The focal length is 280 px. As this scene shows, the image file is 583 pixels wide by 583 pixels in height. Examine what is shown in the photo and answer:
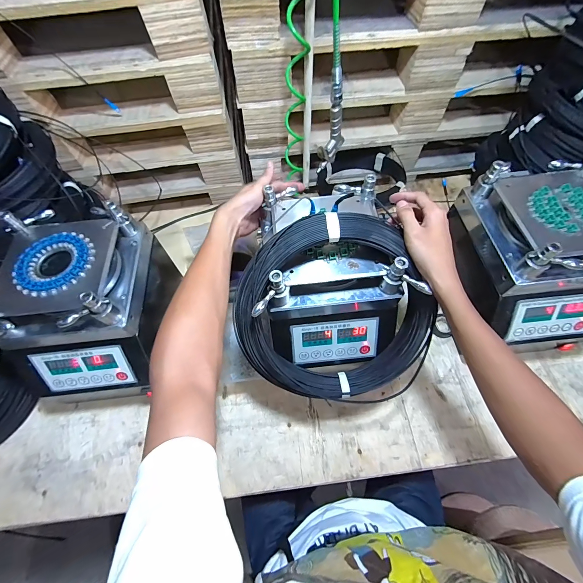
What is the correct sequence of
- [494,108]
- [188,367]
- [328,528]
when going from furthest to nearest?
[494,108] > [328,528] > [188,367]

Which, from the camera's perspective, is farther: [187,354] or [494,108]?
[494,108]

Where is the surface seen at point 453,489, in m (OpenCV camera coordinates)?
(0.656, 0.798, 1.138)

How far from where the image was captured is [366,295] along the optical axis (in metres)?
0.44

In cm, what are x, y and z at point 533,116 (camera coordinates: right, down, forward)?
(56.9, -41.2, 66.3)

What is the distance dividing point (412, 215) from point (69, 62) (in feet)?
2.73

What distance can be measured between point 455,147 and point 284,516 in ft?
4.04

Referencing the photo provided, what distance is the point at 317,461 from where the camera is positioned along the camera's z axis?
1.779 feet

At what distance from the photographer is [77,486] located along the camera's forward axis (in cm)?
53.9

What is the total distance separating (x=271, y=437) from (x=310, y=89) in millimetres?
773

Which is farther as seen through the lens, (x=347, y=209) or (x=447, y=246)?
(x=347, y=209)

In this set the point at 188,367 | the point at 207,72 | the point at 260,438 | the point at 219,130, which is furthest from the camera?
the point at 219,130

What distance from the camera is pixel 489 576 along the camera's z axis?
0.918ft

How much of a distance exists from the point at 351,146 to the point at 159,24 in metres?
0.55

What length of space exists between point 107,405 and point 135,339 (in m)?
0.26

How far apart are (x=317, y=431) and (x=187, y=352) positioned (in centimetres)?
37.4

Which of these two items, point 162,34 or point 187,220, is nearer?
point 162,34

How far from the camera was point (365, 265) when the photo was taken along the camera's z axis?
430 mm

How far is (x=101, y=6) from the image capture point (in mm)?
561

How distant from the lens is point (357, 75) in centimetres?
78.2

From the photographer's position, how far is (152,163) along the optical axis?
842 mm

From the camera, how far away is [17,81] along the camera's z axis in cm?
63.9

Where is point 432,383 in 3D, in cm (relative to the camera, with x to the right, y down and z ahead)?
(30.2, 19.8, 60.4)
